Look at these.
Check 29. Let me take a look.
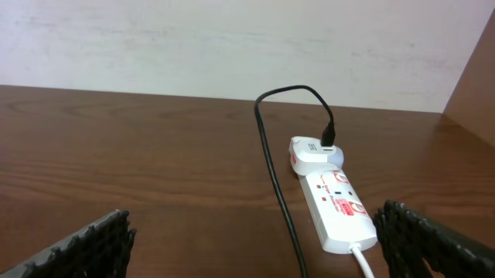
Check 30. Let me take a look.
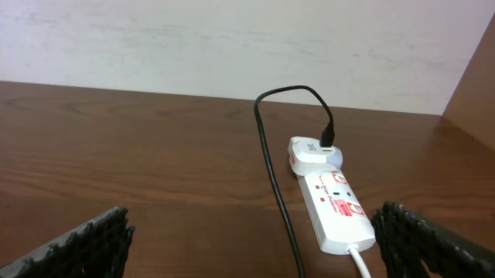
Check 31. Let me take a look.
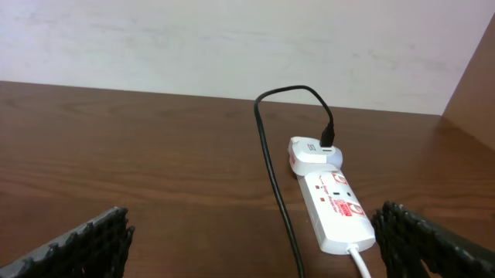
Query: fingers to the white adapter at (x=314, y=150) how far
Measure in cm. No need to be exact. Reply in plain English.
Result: The distance from the fingertips to the white adapter at (x=314, y=150) is 28 cm.
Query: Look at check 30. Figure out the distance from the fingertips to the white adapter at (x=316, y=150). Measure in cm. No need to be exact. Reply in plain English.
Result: The straight-line distance between the gripper tips and the white adapter at (x=316, y=150) is 28 cm.
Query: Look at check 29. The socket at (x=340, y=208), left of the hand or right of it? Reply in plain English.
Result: To line up with the socket at (x=340, y=208), the gripper must shift right.
